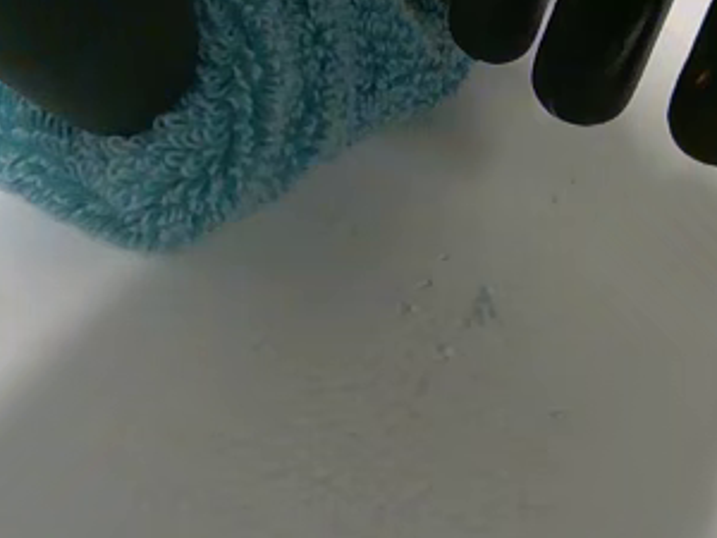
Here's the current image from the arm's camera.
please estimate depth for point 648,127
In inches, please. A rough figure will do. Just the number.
12

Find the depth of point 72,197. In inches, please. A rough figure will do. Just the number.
10

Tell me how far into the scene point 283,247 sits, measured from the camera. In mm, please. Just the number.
259

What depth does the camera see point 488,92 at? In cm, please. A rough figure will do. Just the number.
31

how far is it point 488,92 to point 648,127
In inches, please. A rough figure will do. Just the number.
2

